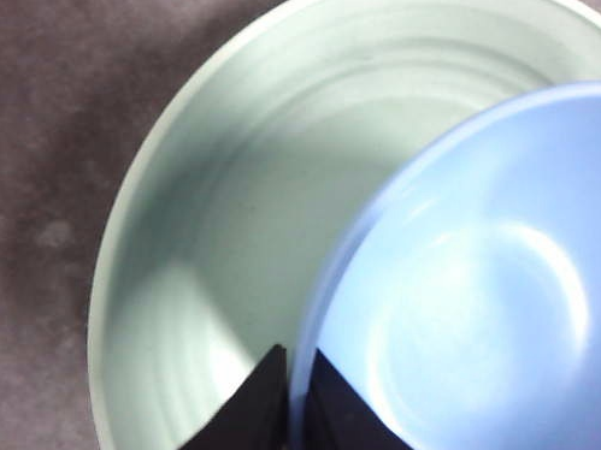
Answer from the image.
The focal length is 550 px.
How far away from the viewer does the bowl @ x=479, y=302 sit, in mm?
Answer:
approximately 174 mm
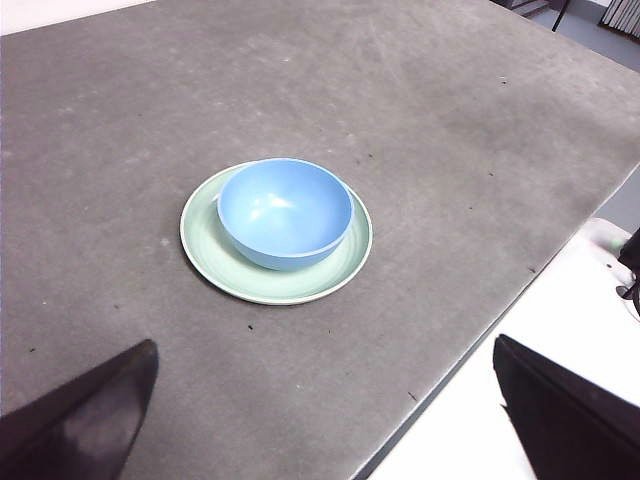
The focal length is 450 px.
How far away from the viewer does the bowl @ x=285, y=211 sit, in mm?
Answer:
approximately 512 mm
